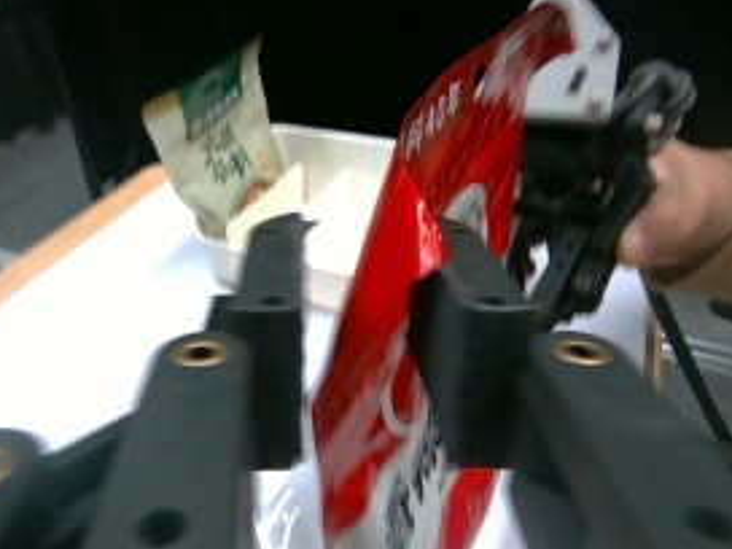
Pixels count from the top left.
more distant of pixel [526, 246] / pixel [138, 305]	pixel [138, 305]
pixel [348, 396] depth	12 cm
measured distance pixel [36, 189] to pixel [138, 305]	194 cm
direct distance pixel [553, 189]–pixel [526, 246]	3 cm
